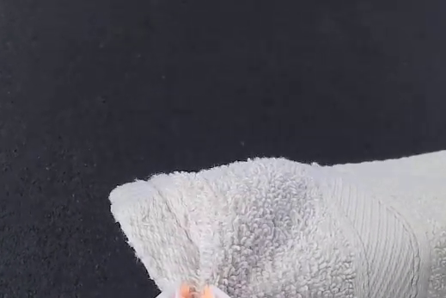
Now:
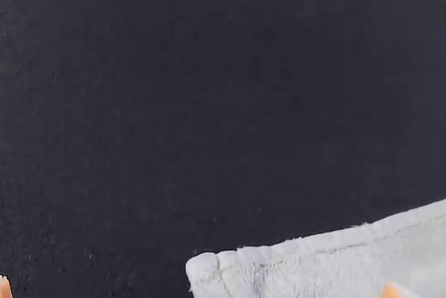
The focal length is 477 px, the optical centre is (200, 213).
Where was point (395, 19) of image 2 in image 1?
[407, 60]
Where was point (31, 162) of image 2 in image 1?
[31, 273]
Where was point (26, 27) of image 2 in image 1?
[10, 100]
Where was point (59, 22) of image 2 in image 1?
[45, 94]
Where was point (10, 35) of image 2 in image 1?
out of view
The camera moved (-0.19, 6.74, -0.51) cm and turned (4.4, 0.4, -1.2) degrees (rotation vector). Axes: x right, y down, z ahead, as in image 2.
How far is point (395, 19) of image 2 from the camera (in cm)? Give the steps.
In image 1: (407, 60)
Lens distortion: too large to triangulate
Depth by eye ≈ 31.6 cm
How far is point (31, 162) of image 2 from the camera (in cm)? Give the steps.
In image 1: (31, 273)
Lens distortion: too large to triangulate
Depth by eye ≈ 21.4 cm
